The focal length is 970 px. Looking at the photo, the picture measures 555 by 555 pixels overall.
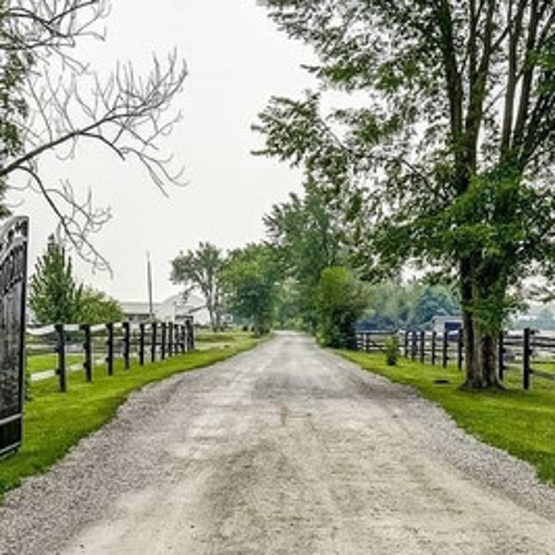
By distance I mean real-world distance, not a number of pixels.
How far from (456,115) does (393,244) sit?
3237 millimetres

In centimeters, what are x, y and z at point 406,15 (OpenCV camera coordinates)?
(261, -529, 2018)

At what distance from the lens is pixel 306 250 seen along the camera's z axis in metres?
70.7

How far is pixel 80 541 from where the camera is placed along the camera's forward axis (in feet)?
20.6

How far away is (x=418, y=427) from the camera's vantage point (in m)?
12.6

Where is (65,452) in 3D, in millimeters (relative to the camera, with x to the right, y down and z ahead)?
(-2235, 1846, 10062)

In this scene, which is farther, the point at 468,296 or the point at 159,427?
the point at 468,296

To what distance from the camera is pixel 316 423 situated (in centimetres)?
1261

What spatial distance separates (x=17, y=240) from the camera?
1040 cm

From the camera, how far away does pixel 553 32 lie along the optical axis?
727 inches

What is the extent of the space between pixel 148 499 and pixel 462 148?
13.8 meters

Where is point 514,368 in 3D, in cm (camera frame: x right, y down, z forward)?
(645, 252, 2643)

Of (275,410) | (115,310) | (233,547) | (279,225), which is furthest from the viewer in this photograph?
(279,225)

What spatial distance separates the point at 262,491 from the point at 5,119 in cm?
561

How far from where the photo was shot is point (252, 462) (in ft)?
30.6

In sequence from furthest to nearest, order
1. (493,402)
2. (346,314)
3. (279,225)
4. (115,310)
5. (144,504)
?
(279,225), (115,310), (346,314), (493,402), (144,504)

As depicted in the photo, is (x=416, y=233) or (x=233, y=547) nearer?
(x=233, y=547)

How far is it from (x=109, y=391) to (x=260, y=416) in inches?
176

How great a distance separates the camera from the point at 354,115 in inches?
813

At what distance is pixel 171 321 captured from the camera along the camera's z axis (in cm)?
3262

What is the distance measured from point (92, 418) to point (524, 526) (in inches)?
280

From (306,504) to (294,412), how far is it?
642 centimetres

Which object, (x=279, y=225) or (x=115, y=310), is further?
(x=279, y=225)
